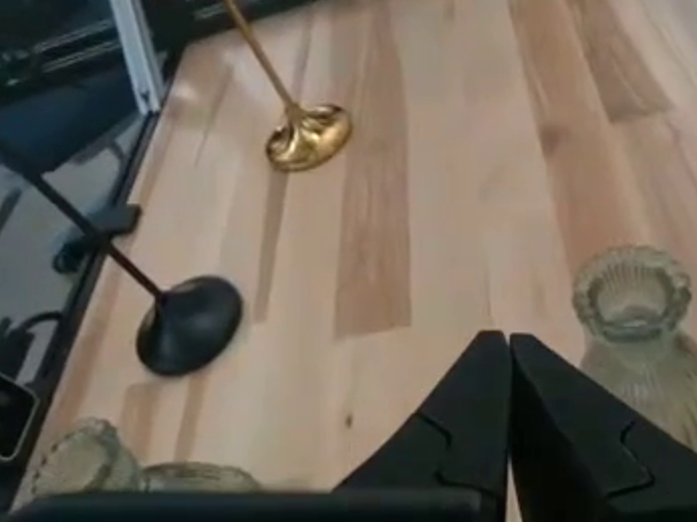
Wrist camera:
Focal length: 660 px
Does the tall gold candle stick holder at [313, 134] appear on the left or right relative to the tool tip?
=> Left.
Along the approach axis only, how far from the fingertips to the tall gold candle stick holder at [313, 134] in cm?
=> 38.0 cm.
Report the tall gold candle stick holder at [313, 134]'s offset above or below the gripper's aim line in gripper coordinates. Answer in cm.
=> Down by 3.4 cm.
